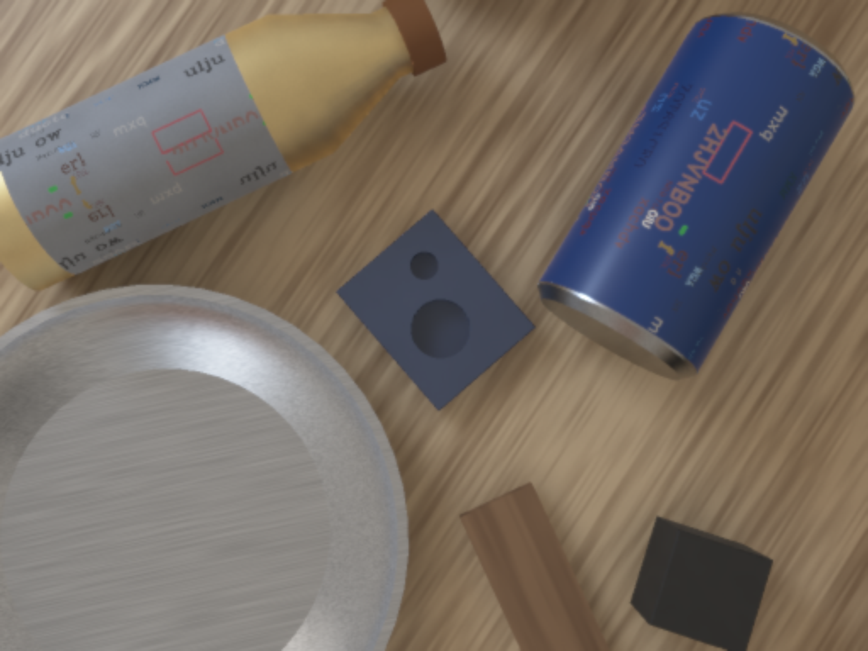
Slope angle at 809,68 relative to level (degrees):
13
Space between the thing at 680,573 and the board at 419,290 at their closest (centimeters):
9
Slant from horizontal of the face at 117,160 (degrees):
12
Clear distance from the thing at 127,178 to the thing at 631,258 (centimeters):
7
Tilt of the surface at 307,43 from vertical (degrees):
64
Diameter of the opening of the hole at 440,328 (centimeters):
2
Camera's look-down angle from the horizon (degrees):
87
